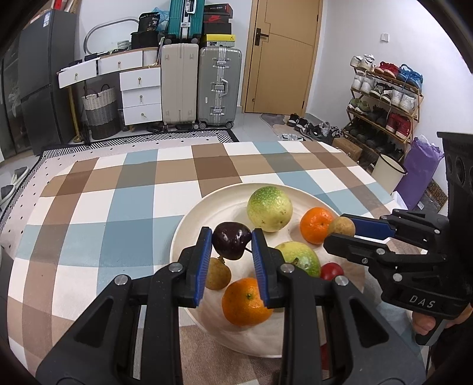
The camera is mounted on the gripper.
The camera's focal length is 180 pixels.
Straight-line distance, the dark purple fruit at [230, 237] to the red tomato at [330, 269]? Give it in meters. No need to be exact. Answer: 0.12 meters
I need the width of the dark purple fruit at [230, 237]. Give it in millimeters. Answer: 25 millimeters
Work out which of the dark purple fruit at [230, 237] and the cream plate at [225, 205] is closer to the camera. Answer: the dark purple fruit
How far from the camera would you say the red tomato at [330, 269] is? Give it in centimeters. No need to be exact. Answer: 16 centimeters
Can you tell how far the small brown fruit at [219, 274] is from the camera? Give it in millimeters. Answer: 157 millimeters
